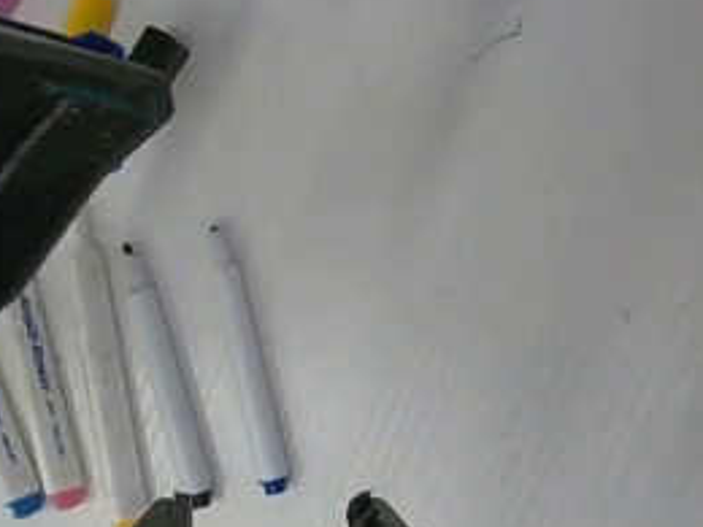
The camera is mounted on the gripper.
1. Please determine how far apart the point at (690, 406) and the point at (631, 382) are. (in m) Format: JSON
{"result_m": 0.017}
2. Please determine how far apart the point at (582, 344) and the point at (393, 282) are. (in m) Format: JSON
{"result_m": 0.057}
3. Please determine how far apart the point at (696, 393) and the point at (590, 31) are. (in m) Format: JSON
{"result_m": 0.103}
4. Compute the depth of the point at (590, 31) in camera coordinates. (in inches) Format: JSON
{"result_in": 11.8}
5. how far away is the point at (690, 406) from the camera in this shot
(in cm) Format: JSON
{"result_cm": 29.6}
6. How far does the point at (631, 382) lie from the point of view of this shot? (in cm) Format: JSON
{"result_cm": 30.0}
